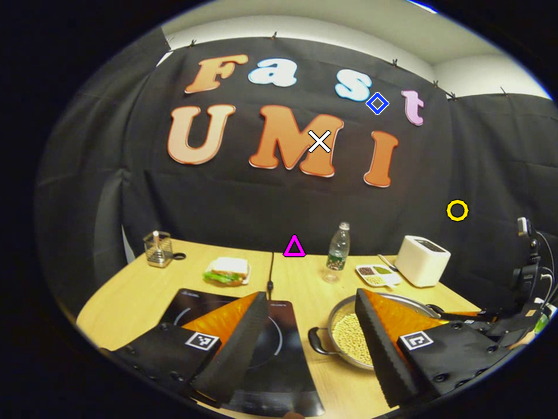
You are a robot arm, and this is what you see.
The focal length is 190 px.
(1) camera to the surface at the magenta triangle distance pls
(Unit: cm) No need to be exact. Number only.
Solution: 84
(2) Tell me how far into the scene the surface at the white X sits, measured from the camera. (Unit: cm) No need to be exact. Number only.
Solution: 73
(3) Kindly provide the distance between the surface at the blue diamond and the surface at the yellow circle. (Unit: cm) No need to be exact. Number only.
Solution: 82
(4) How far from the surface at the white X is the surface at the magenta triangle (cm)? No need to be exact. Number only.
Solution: 53
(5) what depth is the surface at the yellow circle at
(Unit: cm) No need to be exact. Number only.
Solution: 69
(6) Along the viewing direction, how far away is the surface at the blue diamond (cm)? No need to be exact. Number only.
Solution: 69
